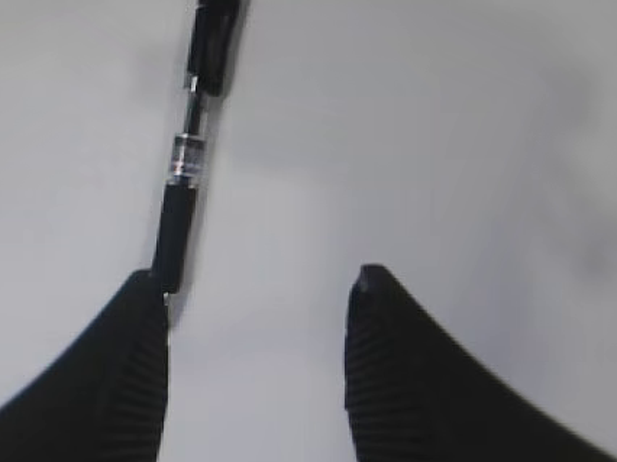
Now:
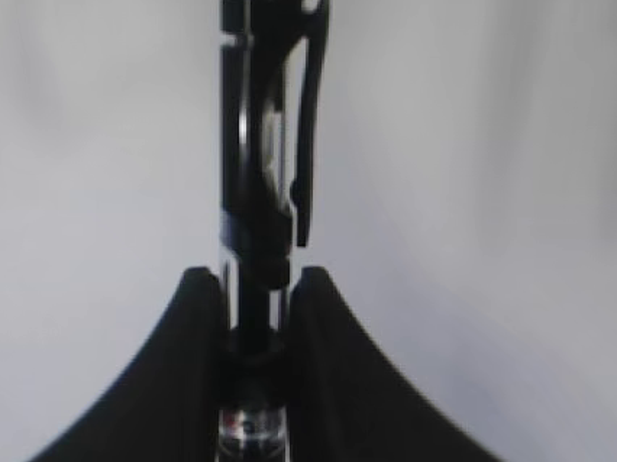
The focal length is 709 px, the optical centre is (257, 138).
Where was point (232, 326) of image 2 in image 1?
moved
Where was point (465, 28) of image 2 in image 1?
[571, 114]
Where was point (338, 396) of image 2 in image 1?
on the gripper
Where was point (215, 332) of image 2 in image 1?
on the gripper
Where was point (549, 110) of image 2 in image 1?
out of view
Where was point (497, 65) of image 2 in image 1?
[598, 159]
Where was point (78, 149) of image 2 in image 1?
[152, 146]
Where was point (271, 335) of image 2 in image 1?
moved
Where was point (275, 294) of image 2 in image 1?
moved
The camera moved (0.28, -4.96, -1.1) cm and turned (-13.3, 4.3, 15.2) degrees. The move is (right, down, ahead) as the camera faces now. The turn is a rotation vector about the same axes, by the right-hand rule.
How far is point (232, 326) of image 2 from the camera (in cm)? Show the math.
In image 1: it moved, so can't triangulate
Depth by eye ≈ 10.9 cm
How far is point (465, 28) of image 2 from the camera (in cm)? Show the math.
In image 1: (571, 114)
Lens distortion: small
With the camera's turn undone = (571, 114) rotated by (13.3, -4.3, -15.2) degrees = (484, -128)
Parallax in y = -128 − 28 = -156 px
Pixels from centre = -128 − 138 = -266 px
Depth = (focal length × move down − pixels from centre × move ahead) / parallax = (709 × (-4.96) − (-266) × (-1.1)) / (-156) = (-3516.64 − 292.6) / (-156) = -3809.24 / (-156) = 24.4 cm
